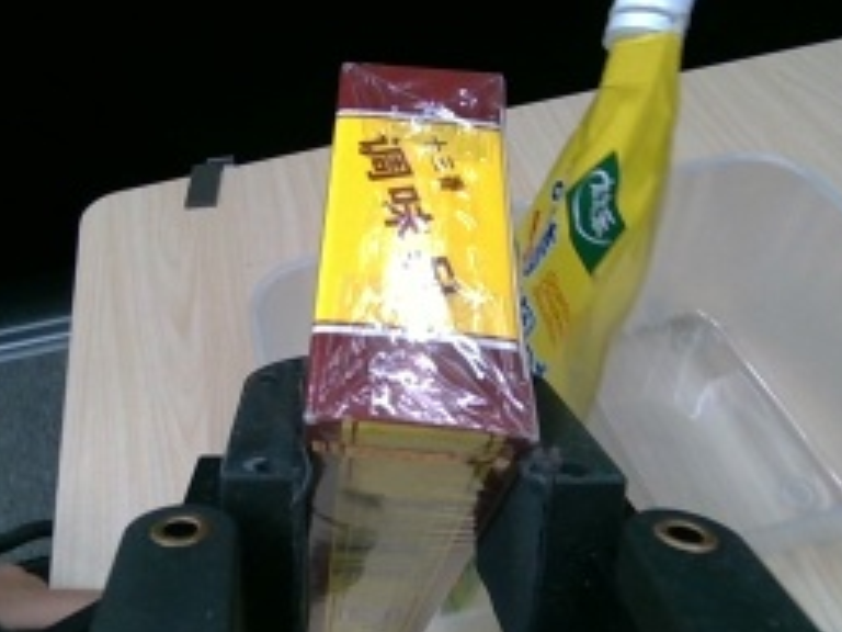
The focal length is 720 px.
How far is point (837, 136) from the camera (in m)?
0.435
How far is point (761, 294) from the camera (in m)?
0.326
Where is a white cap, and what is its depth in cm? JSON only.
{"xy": [656, 8], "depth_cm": 19.4}
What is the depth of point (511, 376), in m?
0.077
